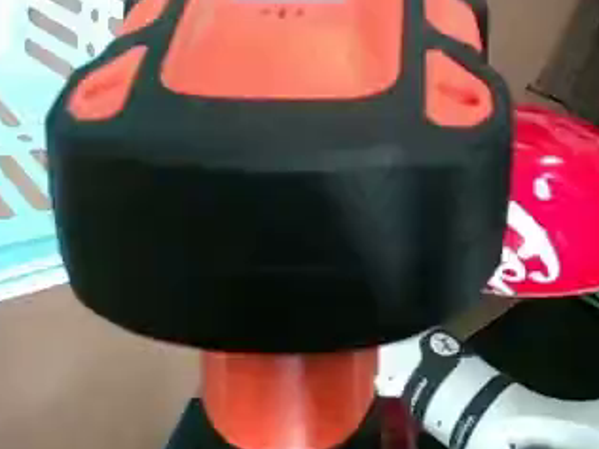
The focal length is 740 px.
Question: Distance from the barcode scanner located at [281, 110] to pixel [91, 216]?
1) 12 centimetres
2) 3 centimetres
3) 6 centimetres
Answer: 2)

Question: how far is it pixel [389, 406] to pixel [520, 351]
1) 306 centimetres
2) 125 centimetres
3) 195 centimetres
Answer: 2)

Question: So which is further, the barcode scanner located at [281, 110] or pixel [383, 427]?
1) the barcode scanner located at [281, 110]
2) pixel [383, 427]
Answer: 2)

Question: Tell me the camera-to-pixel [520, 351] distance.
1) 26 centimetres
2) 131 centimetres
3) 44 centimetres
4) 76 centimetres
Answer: 2)

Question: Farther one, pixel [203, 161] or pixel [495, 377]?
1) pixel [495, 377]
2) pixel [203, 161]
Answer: 1)

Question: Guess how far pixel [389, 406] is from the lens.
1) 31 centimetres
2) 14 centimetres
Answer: 2)

